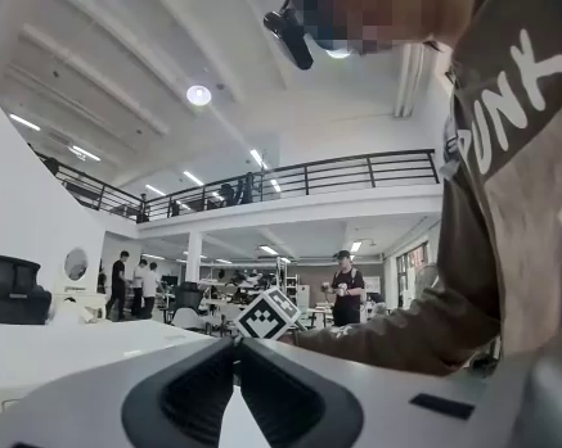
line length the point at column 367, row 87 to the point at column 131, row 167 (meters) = 7.36
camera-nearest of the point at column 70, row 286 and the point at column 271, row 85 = point at column 70, row 286
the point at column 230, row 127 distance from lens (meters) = 4.83
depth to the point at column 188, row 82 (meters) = 3.99
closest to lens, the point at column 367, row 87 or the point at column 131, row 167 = point at column 367, row 87
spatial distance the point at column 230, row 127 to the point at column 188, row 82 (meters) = 1.61
